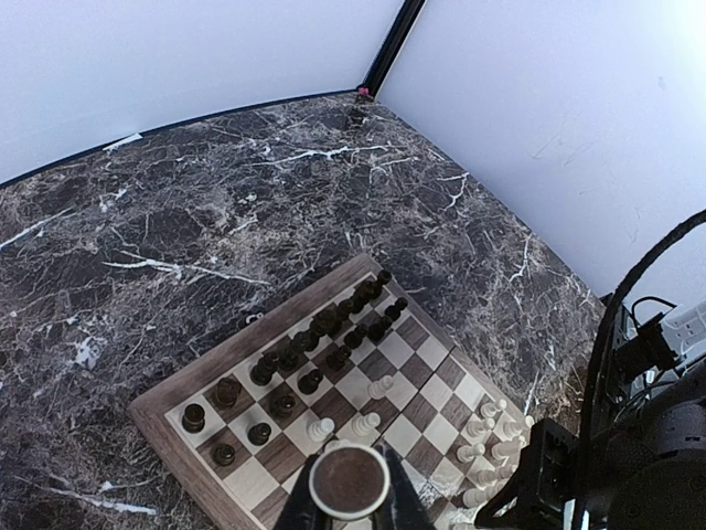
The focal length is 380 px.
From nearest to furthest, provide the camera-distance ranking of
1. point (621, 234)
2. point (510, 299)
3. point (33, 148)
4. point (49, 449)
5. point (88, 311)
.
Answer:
point (49, 449) → point (88, 311) → point (33, 148) → point (510, 299) → point (621, 234)

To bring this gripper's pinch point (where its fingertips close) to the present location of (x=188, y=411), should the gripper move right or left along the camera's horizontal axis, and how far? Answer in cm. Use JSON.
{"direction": "left", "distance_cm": 10.7}

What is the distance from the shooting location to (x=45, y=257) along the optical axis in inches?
11.46

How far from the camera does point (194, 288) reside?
13.53 inches

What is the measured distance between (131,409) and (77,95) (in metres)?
0.369

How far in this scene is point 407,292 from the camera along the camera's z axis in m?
0.448

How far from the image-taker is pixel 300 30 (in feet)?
1.805

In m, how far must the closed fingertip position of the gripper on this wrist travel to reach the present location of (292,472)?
0.190

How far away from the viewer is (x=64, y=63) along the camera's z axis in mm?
301

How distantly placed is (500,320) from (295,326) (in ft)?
0.978

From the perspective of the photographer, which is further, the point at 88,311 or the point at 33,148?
the point at 33,148

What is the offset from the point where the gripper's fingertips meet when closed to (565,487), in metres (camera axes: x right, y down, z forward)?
(0.128, 0.076, 0.078)

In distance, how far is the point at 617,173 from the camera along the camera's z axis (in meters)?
0.588

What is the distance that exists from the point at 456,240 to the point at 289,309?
0.316 metres

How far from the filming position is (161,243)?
14.11 inches

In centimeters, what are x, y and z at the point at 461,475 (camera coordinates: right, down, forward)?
(10.6, 18.8, 29.6)

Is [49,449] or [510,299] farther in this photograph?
[510,299]

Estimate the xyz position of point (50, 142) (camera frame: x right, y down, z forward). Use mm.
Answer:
(-365, -154, 355)

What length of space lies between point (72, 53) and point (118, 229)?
0.215 m

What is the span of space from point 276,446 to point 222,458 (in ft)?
0.141

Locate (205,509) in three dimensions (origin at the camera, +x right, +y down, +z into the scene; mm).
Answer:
(-94, 166, 211)

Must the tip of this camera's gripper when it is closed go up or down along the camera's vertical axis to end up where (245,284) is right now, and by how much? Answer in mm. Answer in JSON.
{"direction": "up", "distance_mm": 36}

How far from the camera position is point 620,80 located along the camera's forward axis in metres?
0.509

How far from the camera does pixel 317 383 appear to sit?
0.925 feet

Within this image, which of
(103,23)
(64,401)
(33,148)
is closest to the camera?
(64,401)

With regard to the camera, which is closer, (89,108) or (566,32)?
(89,108)

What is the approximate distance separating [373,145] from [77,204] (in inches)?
18.64
